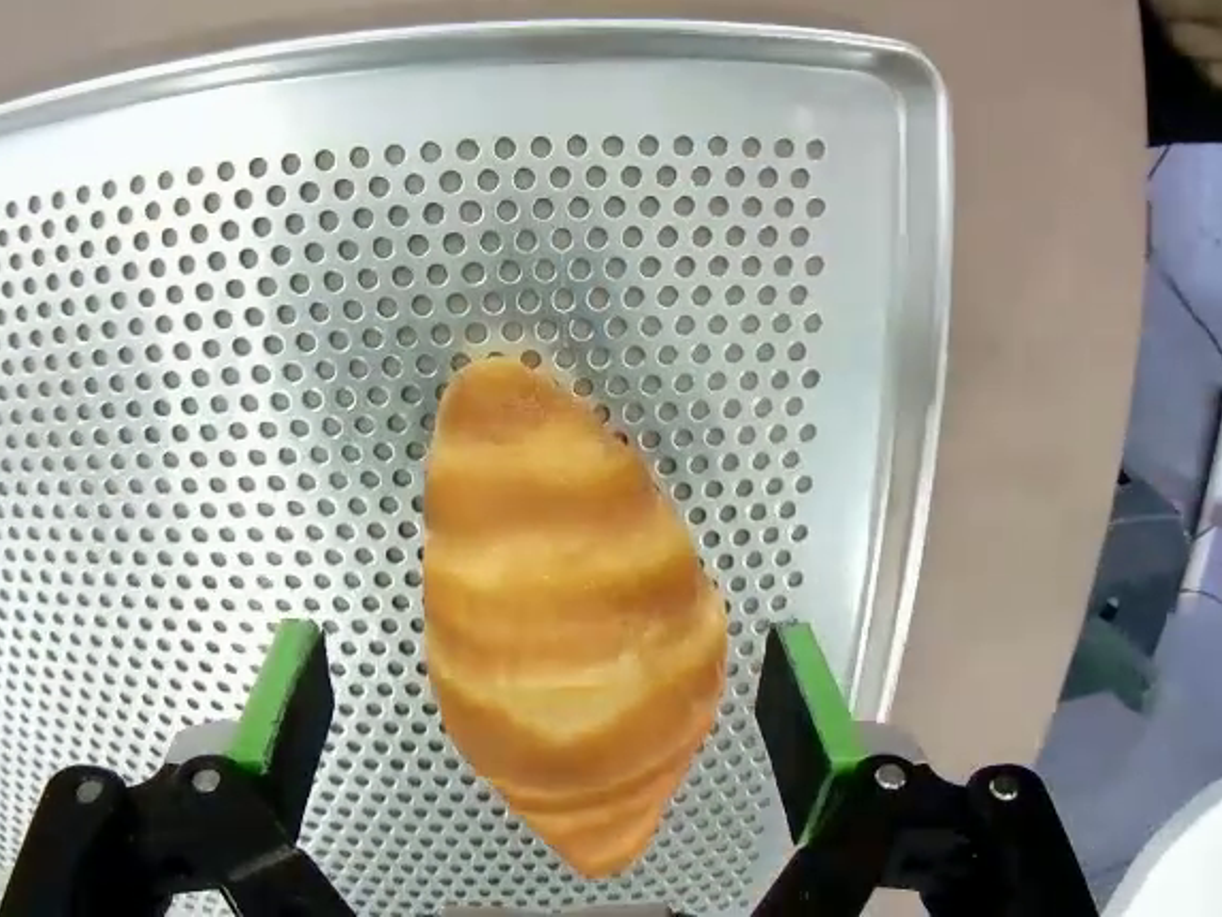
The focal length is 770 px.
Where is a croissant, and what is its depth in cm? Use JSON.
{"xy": [574, 613], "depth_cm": 14.9}
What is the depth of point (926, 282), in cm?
17.0
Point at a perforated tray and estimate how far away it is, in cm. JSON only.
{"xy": [175, 299], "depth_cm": 17.4}
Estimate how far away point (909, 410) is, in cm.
18.1
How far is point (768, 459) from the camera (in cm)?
19.0
